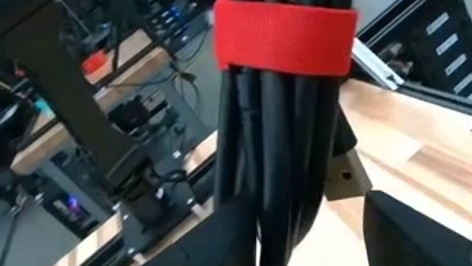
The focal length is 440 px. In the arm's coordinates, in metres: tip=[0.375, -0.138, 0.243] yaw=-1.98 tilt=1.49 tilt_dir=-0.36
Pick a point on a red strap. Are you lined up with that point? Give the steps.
Red strap: at (286, 33)
Spot straight below the gripper: (315, 210)
Offset right in the image ≈ 0.018 m (measured in the arm's xy plane; from this camera angle, the point appears left of the landing spot)
Offset up in the image ≈ -0.007 m (measured in the arm's xy plane; from this camera angle, the point appears above the landing spot)
Image right, in the arm's axes = (cos(yaw), sin(yaw)) = (cos(-1.98), sin(-1.98)) = (-0.398, -0.917)
Image up, in the arm's axes = (-sin(yaw), cos(yaw)) = (0.917, -0.398)
Move = offset right × image right + offset up × image up = 0.018 × (-0.398, -0.917) + (-0.007) × (0.917, -0.398) = (-0.014, -0.014) m
Goal = tip + move = (0.375, -0.138) + (-0.014, -0.014) = (0.361, -0.152) m
Length of the move = √((-0.014)² + (-0.014)²) = 0.01980 m
Lined up (within 0.02 m)? 0.01980 < 0.02, so yes
